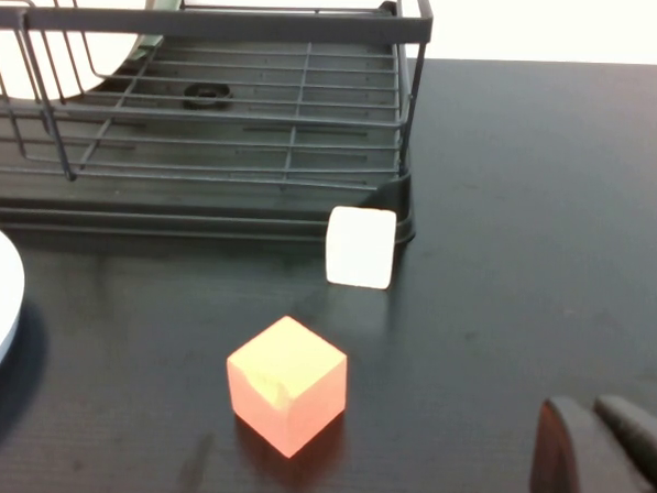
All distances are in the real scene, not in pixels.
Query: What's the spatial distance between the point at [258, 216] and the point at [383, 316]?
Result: 10.6 centimeters
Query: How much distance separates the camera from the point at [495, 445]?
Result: 30.9 centimeters
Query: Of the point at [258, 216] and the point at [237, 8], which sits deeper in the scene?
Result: The point at [237, 8]
